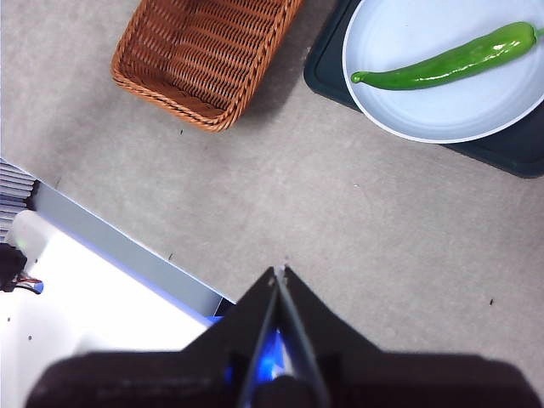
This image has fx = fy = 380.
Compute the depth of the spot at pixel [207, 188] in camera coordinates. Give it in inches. 18.3 inches
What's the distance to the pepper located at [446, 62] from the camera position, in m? 0.363 meters
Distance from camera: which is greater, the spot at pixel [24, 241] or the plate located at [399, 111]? The spot at pixel [24, 241]
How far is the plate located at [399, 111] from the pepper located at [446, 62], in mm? 60 millimeters
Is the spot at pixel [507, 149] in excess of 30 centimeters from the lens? Yes
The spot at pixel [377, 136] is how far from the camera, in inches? 15.9 inches
